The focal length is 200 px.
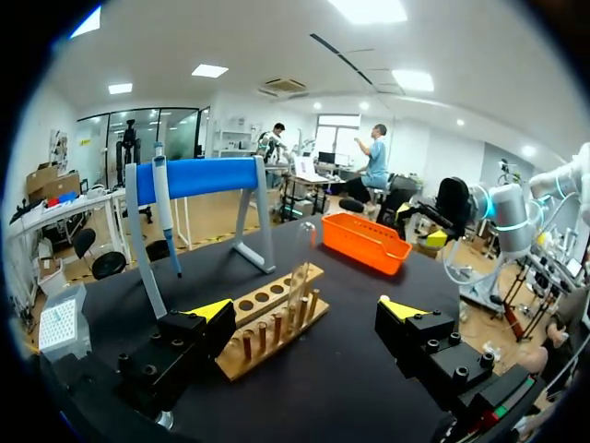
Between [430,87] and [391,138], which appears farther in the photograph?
[391,138]

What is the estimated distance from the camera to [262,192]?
428 mm

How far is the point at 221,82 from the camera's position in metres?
3.082

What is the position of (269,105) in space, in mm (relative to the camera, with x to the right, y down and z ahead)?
(-984, -3498, 4586)

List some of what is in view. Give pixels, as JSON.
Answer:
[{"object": "tube", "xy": [307, 254]}]

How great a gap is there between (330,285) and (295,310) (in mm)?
191

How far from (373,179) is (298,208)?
116.0 centimetres

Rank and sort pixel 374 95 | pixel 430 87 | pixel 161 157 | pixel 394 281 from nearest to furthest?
pixel 161 157
pixel 394 281
pixel 430 87
pixel 374 95

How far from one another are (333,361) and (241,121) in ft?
16.551

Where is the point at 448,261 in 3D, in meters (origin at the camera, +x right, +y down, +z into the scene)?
(1.397, 0.295, 1.522)

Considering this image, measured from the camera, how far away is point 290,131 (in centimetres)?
547.5

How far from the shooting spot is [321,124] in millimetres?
5882

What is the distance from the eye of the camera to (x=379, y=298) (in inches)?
16.99

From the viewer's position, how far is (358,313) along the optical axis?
0.381 meters

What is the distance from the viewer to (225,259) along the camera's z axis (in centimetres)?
49.6

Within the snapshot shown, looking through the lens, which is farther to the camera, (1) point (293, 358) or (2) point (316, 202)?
(2) point (316, 202)

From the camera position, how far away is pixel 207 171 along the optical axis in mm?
327

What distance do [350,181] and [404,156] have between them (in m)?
3.055
